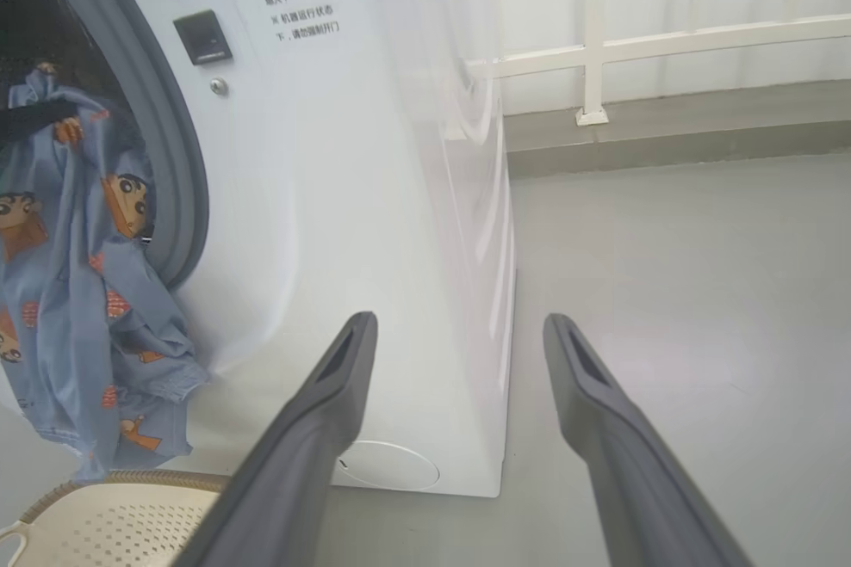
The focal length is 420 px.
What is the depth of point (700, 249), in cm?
72.2
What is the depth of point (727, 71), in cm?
101.8
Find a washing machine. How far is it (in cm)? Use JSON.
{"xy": [297, 62], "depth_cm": 18.6}
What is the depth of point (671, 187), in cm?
89.3
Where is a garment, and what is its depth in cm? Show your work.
Location: (94, 346)
Edge pixels: (25, 82), (130, 467)
Size in the image = √((130 − 25)² + (467 − 82)²) = 399 px
Real size ≈ 29.9 cm
Depth = focal length × real size / size in the image = 420 × 29.9 / 399 = 31.5 cm
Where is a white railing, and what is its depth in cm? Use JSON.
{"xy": [599, 52], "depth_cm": 97.1}
